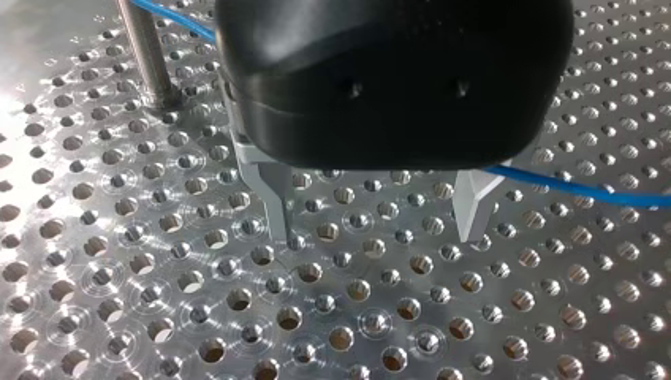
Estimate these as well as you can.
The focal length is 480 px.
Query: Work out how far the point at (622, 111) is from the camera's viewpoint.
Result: 10.0in
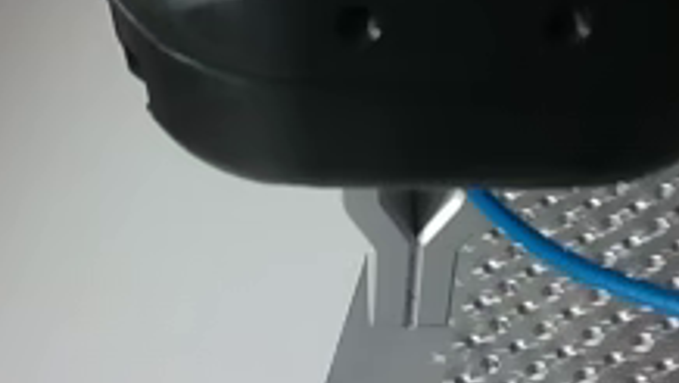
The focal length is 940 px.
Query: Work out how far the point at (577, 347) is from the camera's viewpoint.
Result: 15.7in
